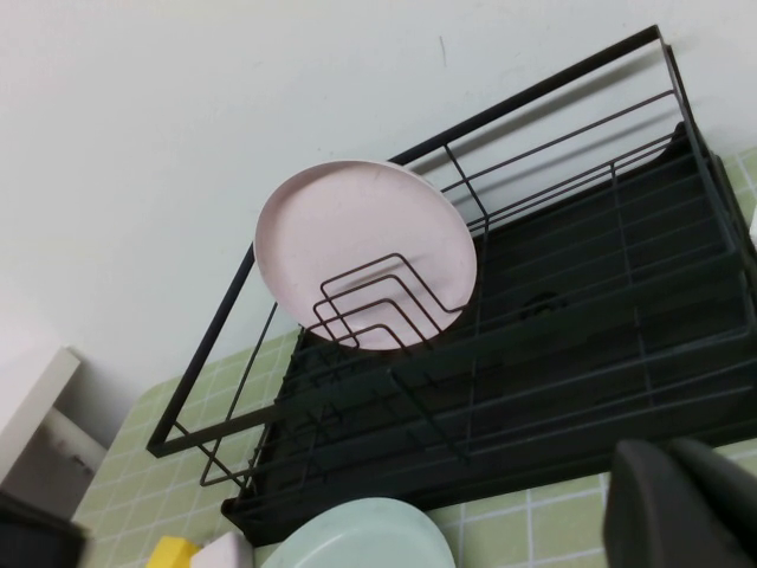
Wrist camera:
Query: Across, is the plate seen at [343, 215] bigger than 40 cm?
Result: No
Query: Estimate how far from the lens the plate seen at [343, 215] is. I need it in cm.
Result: ~59.4 cm
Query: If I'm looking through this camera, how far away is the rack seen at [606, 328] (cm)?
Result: ~53.1 cm
